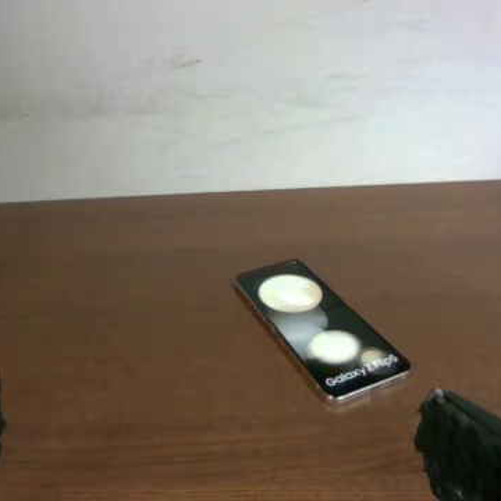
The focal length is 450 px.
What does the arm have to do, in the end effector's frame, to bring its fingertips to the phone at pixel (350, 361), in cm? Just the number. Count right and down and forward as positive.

(10, 15, 20)

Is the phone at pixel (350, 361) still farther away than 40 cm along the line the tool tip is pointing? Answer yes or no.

no

